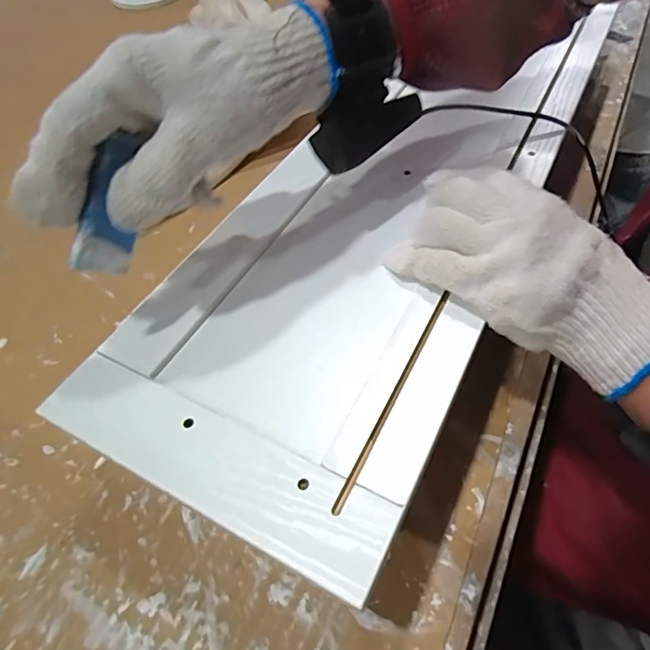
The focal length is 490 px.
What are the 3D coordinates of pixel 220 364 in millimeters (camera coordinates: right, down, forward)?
(-53, 20, 262)

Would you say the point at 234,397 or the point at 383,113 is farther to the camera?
the point at 383,113

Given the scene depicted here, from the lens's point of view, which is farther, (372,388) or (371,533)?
(372,388)

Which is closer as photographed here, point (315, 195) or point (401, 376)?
point (401, 376)

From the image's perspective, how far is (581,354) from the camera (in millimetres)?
245

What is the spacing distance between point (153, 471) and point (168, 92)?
6.45 inches

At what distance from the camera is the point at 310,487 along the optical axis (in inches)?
8.56

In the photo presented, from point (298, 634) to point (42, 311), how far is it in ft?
0.983

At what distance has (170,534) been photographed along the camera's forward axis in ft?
0.953

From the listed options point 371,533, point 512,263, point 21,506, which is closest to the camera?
point 371,533

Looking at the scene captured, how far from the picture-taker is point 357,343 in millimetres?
260

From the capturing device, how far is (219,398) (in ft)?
0.819

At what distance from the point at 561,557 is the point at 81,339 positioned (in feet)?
1.243

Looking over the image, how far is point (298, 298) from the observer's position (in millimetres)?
285

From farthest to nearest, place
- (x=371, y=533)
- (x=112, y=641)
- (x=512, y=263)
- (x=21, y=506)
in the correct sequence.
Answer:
(x=21, y=506), (x=112, y=641), (x=512, y=263), (x=371, y=533)

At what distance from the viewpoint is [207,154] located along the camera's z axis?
216mm

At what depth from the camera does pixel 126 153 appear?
22.3 centimetres

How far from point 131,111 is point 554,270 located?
206mm

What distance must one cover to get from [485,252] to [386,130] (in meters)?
0.095

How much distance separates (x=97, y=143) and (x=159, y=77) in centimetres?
3.9

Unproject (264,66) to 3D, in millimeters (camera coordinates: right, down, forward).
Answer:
(-27, -115, 213)

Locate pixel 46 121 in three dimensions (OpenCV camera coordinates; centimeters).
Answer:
(-11.1, -8.2, 20.0)

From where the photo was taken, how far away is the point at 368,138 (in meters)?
0.272
